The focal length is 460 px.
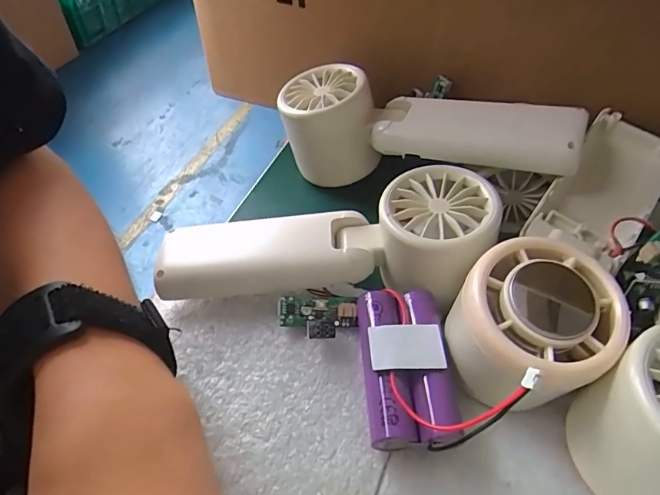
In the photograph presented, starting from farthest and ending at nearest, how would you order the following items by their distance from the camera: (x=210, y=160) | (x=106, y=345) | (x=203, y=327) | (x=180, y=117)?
1. (x=180, y=117)
2. (x=210, y=160)
3. (x=203, y=327)
4. (x=106, y=345)

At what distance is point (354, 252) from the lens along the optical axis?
8.56 inches

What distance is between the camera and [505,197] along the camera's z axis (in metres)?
0.26

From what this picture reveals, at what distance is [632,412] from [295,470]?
0.12 m

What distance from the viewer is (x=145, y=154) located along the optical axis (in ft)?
4.87

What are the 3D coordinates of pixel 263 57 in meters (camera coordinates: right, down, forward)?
(-0.045, -0.129, 0.314)

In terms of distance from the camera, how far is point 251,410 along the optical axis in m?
0.20

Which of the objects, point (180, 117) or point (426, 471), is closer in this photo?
point (426, 471)

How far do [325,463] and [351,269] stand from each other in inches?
3.25

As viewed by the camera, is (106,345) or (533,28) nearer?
(106,345)

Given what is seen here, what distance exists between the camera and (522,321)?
16.0cm

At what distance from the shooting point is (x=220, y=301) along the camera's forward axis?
0.23 metres

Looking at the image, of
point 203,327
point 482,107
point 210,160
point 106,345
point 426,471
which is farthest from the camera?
point 210,160

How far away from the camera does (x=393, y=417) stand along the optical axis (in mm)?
176

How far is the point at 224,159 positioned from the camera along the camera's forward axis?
1419 millimetres

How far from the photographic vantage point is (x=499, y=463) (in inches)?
7.21

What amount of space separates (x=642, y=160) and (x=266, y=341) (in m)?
0.22

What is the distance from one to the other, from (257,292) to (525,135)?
15.3 cm

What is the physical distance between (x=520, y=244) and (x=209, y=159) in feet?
4.53

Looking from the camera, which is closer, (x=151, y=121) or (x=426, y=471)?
(x=426, y=471)

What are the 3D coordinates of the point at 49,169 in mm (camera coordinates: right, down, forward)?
(-151, -42, 249)

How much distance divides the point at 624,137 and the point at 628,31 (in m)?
0.10

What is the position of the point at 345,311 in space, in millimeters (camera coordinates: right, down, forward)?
(7, 30, 216)
